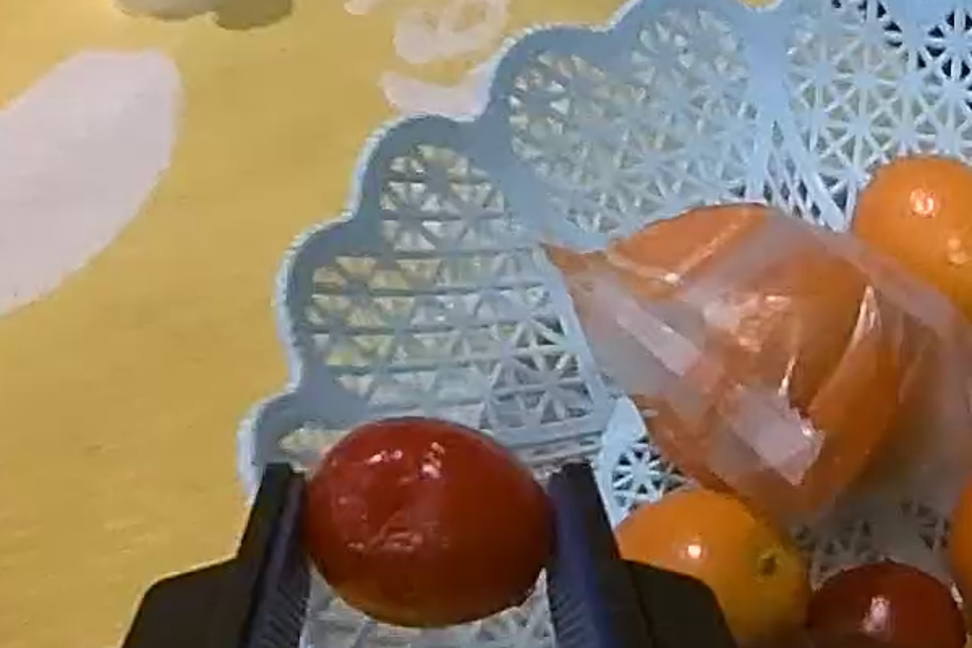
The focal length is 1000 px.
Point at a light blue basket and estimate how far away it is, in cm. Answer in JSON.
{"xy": [451, 285], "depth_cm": 21.2}
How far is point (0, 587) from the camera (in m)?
0.23
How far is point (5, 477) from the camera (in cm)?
26.2
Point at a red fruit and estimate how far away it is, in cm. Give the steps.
Location: (425, 519)
Opposite edges: (306, 521), (551, 521)
Size in the image = 551 - 306 = 245 px
Actual size ≈ 2.9 cm
Depth = focal length * actual size / size in the image = 1000 * 2.9 / 245 = 11.8 cm
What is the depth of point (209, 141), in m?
0.35
